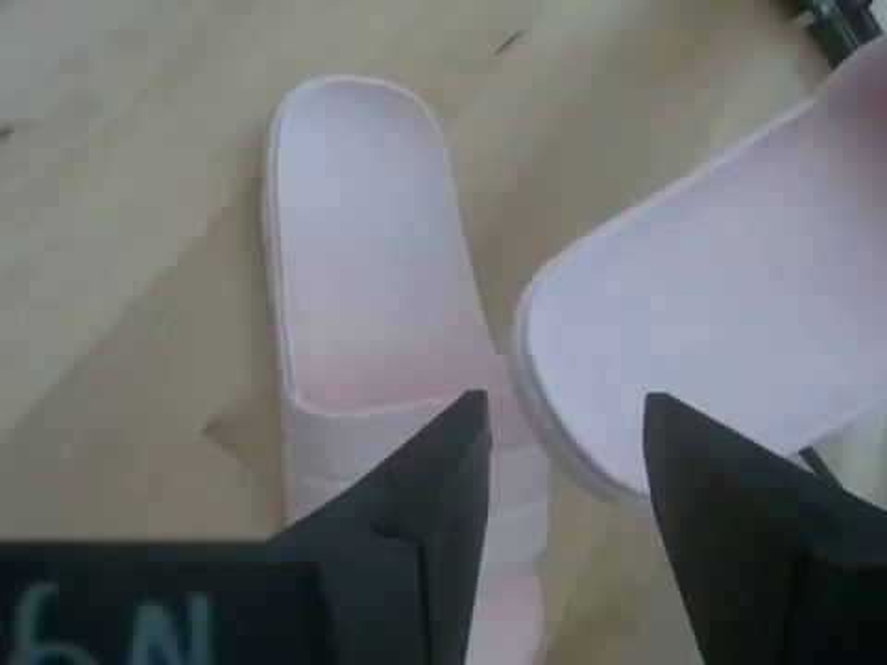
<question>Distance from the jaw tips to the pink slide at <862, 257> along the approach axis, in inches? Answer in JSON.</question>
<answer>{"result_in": 3.0}</answer>
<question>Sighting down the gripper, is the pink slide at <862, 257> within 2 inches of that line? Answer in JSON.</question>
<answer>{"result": false}</answer>
